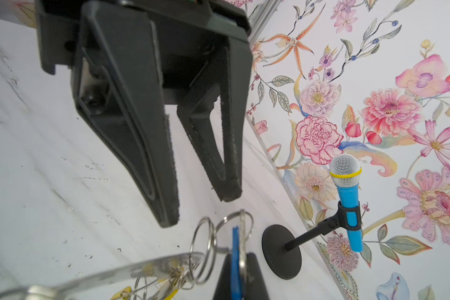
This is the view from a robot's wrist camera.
the yellow tag near (119, 299) lateral offset from the fingertips = Left: 16.3 cm
the yellow tag near (119, 299) forward offset from the fingertips along the gripper's axis = 10.8 cm
